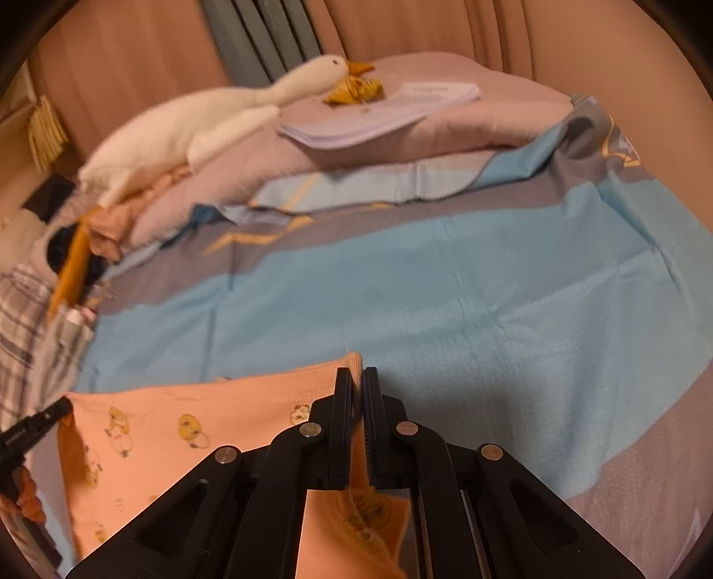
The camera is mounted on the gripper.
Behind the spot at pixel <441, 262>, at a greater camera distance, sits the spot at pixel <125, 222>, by one hundred seventy-eight millimetres.
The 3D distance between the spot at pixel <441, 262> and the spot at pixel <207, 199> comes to three hundred forty-one millimetres.
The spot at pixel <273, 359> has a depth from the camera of one hundred ninety-seven millimetres.
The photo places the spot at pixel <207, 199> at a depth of three hundred forty-five millimetres.
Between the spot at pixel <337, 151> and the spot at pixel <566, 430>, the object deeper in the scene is the spot at pixel <337, 151>.
